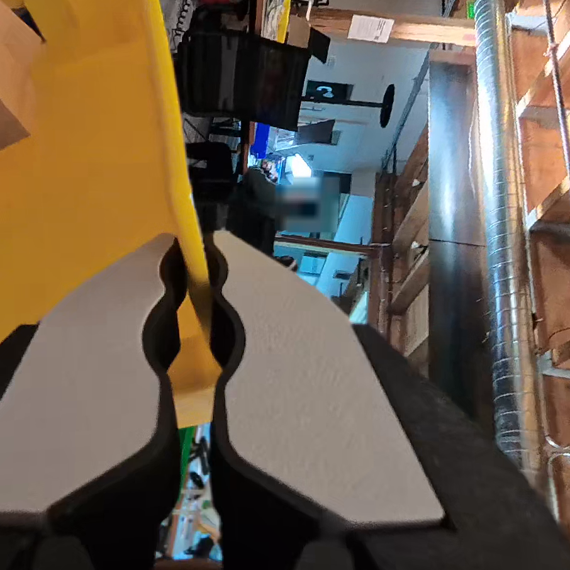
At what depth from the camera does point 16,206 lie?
0.731 feet

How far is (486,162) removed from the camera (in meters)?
4.599

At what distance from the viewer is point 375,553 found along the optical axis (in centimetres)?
6.3

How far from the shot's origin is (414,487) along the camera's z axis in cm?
7.1

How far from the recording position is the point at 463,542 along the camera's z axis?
0.217 feet

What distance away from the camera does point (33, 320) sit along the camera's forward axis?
0.189m

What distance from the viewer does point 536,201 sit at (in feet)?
15.824

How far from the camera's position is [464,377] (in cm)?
429.0
